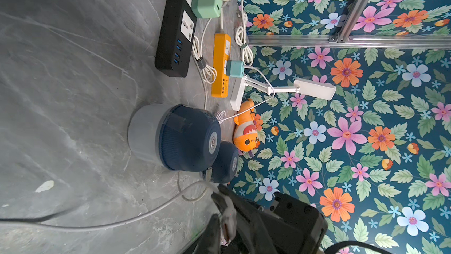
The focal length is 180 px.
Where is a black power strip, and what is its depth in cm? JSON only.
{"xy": [178, 22], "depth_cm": 28.1}
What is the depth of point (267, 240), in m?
0.074
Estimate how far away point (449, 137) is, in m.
0.652
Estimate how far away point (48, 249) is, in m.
0.177
